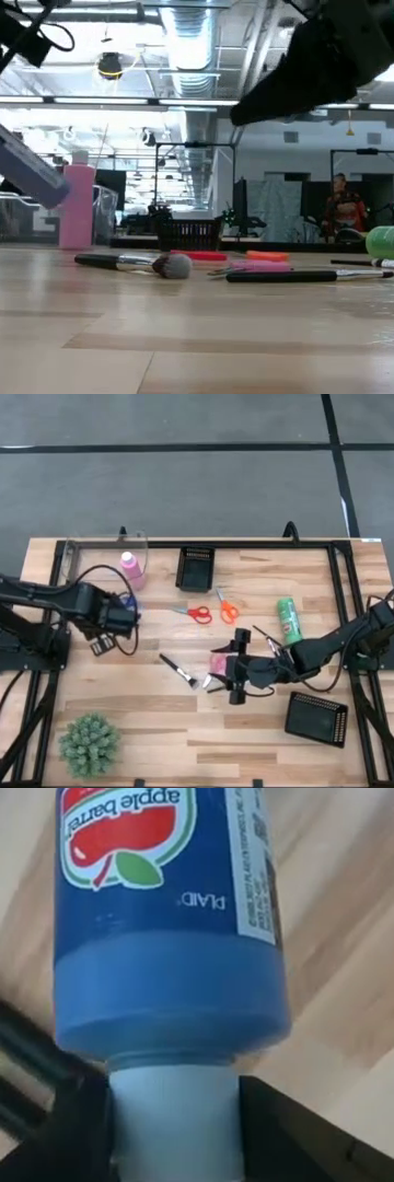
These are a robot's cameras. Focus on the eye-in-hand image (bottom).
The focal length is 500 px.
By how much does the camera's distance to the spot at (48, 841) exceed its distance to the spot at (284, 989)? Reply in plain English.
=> Compared with the spot at (284, 989), the spot at (48, 841) is farther from the lens by 6 inches.
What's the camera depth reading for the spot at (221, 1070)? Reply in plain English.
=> The spot at (221, 1070) appears at a camera distance of 4 inches.
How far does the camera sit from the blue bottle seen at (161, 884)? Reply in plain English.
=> Along the camera's viewing axis, the blue bottle seen at (161, 884) is 3 inches out.
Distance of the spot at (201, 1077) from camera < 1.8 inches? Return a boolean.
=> false
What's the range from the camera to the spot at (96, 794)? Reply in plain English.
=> Seen from the camera, the spot at (96, 794) lies at a depth of 4 inches.
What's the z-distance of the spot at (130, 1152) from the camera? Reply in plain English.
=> Seen from the camera, the spot at (130, 1152) lies at a depth of 3 inches.
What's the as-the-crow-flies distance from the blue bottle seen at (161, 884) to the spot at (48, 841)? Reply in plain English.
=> In the real scene, the blue bottle seen at (161, 884) and the spot at (48, 841) are separated by 8 inches, point to point.
